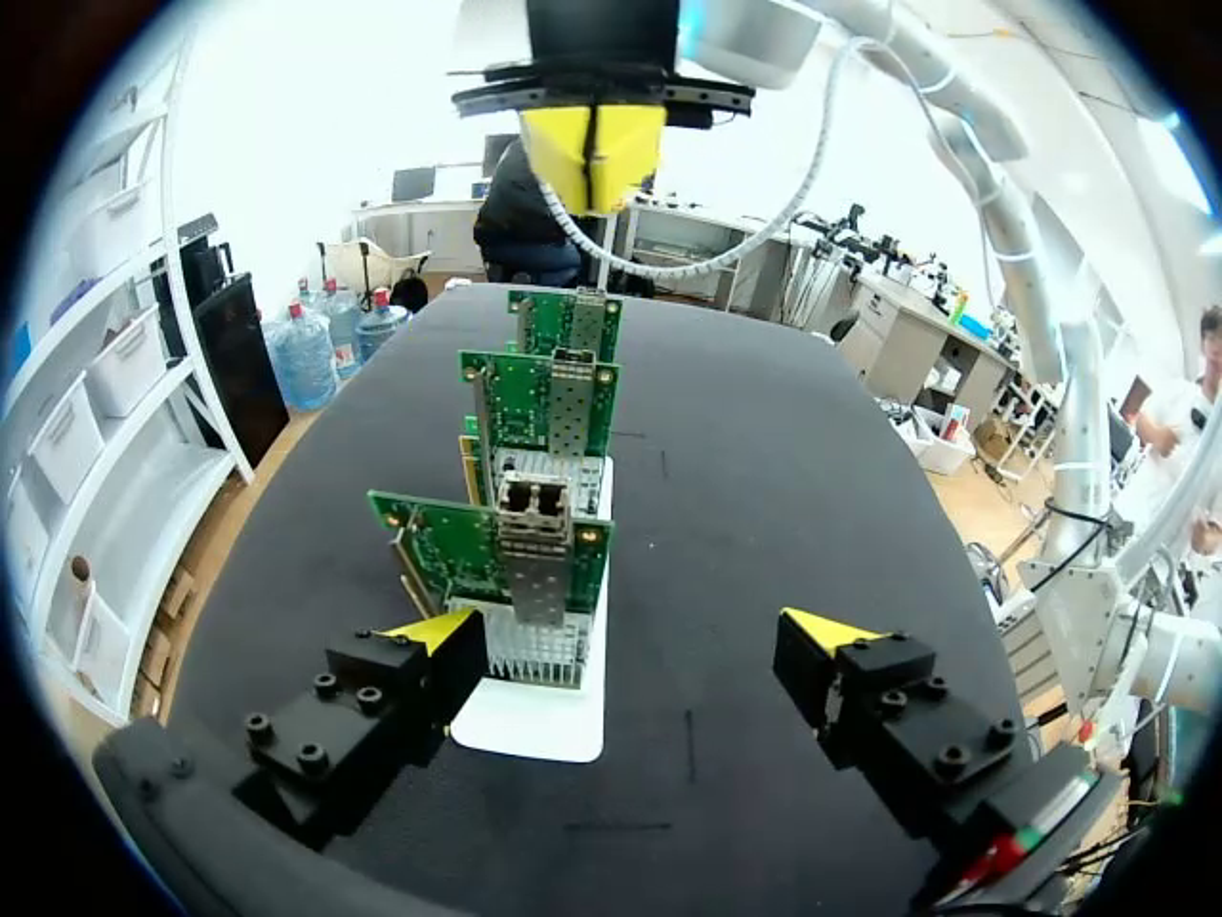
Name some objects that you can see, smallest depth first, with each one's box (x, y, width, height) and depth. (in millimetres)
- green circuit board: [369, 491, 244, 122]; 104 mm
- green circuit board: [460, 348, 159, 110]; 152 mm
- white plastic tray: [451, 458, 162, 304]; 175 mm
- green circuit board: [508, 290, 114, 73]; 211 mm
- white desk: [838, 273, 178, 157]; 1525 mm
- white storage bin: [913, 407, 63, 69]; 1674 mm
- computer monitor: [391, 166, 44, 37]; 1807 mm
- computer monitor: [481, 134, 36, 44]; 1844 mm

